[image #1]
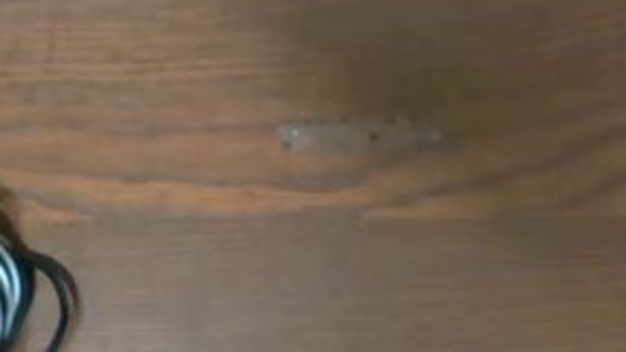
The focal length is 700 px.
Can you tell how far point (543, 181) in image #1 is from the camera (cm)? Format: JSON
{"value_cm": 37.9}
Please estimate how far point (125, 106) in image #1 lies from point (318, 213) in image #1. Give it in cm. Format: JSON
{"value_cm": 11.9}
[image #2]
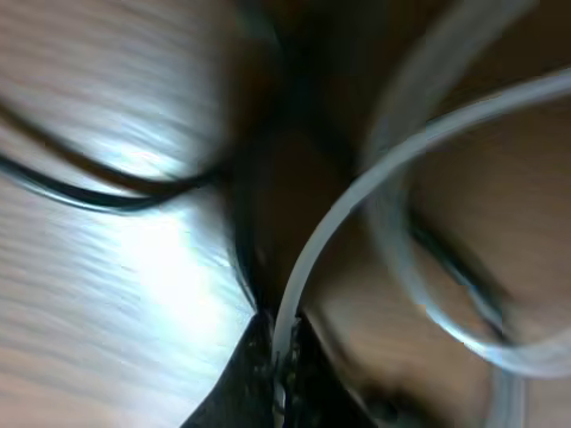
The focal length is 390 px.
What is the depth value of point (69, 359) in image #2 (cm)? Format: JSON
{"value_cm": 11.0}
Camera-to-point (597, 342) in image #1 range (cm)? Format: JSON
{"value_cm": 36.0}
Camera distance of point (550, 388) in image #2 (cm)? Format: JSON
{"value_cm": 11.8}
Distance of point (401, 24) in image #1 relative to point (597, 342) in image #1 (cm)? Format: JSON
{"value_cm": 18.7}
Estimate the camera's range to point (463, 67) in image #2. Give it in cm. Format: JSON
{"value_cm": 7.7}
